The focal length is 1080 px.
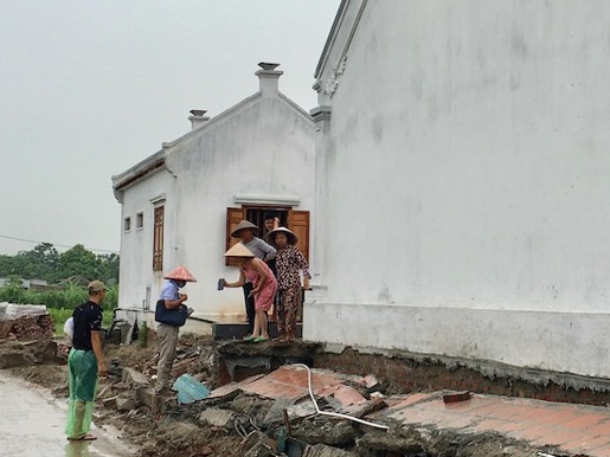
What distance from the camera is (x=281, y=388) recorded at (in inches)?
527

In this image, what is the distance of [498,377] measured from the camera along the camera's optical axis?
9996 millimetres

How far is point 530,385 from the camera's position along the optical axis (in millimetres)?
9421

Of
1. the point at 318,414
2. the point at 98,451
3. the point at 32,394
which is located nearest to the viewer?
the point at 318,414

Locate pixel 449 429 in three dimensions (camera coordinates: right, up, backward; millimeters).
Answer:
(1195, -1658, -8883)

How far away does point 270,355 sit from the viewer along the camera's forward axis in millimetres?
14560

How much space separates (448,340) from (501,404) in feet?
5.97

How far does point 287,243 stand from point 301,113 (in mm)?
9123

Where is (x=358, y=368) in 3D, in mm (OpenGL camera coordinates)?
(654, -1702, -13144)

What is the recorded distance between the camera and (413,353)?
463 inches

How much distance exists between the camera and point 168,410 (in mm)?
15281

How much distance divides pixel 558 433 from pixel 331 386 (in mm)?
5240

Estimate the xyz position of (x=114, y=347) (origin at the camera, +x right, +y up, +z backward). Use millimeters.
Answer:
(-4473, -2809, -26166)

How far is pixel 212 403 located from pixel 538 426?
685 cm

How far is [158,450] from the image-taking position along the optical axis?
13.1m

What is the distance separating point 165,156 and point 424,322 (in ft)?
43.8

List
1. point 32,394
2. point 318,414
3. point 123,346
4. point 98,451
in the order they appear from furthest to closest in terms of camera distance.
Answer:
point 123,346 → point 32,394 → point 98,451 → point 318,414

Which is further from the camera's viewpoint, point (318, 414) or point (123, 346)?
point (123, 346)

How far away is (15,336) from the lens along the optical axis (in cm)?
3466

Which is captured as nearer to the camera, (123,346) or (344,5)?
(344,5)

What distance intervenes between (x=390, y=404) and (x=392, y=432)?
1266 millimetres

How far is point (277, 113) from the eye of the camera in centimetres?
2546
